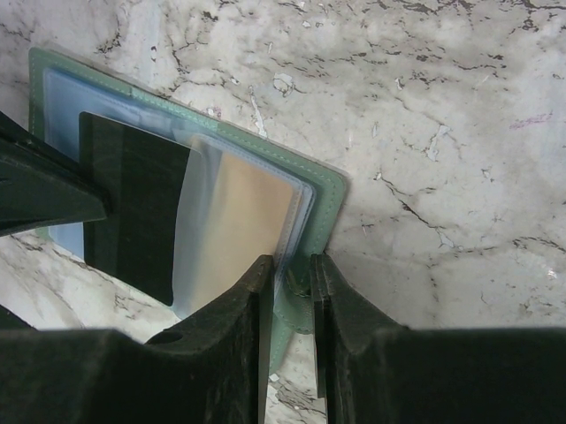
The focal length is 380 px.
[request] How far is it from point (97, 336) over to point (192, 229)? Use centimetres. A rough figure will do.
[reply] 14
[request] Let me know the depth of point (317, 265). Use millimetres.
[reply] 127
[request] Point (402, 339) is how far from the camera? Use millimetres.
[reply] 33
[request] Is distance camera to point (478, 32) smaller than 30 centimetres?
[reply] Yes
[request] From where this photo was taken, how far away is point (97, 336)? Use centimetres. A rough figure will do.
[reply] 3
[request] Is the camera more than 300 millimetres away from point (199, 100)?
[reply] No
